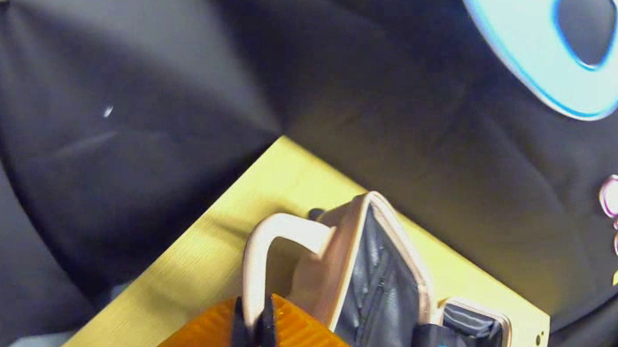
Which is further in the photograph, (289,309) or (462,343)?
(462,343)

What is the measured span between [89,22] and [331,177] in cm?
44.7

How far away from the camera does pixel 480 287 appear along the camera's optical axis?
46.1cm

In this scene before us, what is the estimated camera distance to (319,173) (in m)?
0.465

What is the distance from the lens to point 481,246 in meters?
0.426

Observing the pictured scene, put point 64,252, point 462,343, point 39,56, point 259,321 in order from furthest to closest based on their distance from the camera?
point 64,252 → point 462,343 → point 39,56 → point 259,321

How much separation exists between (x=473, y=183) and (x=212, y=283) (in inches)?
13.68

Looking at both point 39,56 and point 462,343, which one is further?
point 462,343

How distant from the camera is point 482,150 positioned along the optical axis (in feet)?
0.978

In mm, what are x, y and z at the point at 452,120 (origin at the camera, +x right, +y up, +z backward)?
(164, 65, -289)

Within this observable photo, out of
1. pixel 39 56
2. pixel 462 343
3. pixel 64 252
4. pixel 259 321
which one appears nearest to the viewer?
pixel 259 321

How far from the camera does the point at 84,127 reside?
33.4 centimetres

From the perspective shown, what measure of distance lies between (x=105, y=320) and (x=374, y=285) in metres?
0.286

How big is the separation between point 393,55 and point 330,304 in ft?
0.842

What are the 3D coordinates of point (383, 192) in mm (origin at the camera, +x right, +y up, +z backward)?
(118, -34, -440)

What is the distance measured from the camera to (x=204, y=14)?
11.07 inches

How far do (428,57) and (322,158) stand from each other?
0.848 feet

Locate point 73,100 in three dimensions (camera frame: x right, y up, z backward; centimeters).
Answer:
(-33.2, 12.2, -29.5)

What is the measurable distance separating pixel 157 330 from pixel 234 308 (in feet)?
0.542

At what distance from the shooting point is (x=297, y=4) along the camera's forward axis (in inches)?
9.74

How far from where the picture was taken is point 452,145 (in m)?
0.312

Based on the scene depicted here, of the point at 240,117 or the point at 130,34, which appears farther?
the point at 240,117

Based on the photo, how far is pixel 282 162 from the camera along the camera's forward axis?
0.454m
